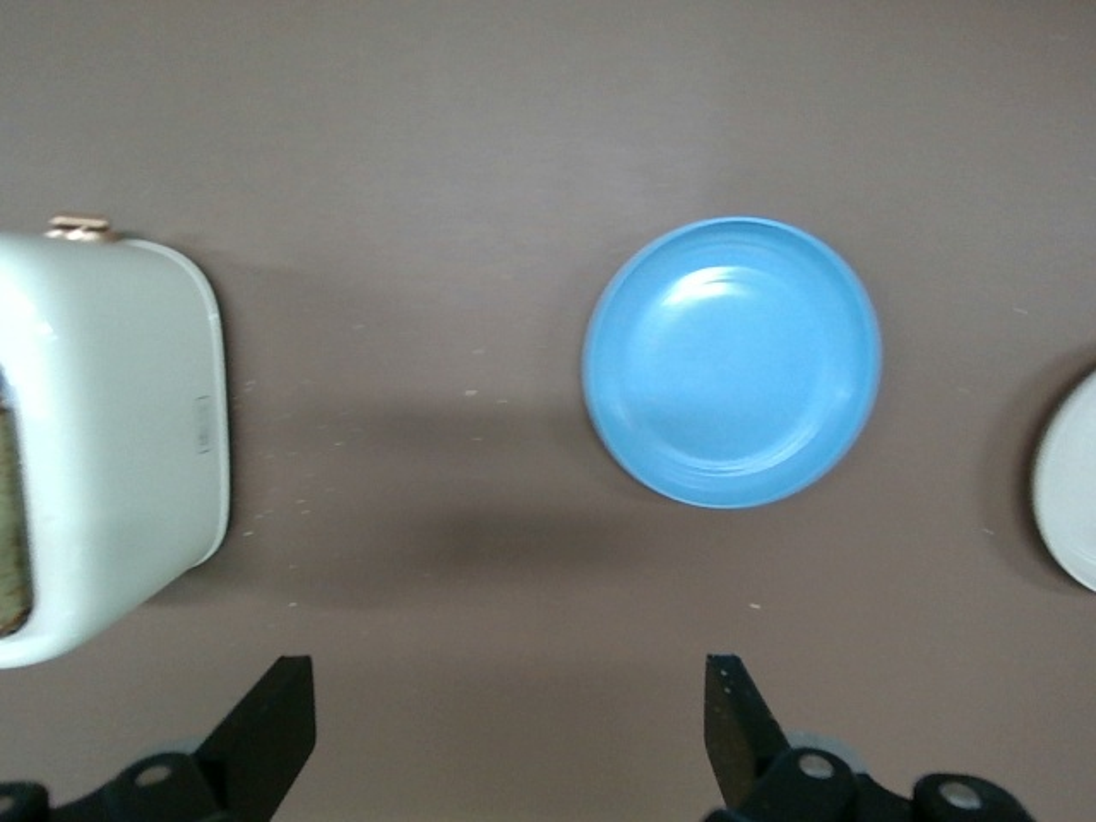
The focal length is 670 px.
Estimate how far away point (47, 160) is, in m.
0.444
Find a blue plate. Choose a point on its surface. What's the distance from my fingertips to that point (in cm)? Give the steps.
Where the fingertips would meet: at (511, 669), depth: about 16.4 cm
Blue plate: at (732, 358), depth: about 46.3 cm
Ahead = object depth - fingertip depth = 46.3 - 16.4 = 29.9 cm
Right of the fingertips: about 13.5 cm
Down from the fingertips: about -10.4 cm
Total distance = sqrt(ahead^2 + right^2 + down^2) = sqrt(29.9^2 + 13.5^2 + (-10.4)^2) = 34.4 cm
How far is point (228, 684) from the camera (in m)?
0.518
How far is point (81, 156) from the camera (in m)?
0.444
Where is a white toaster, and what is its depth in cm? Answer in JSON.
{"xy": [112, 351], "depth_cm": 34.2}
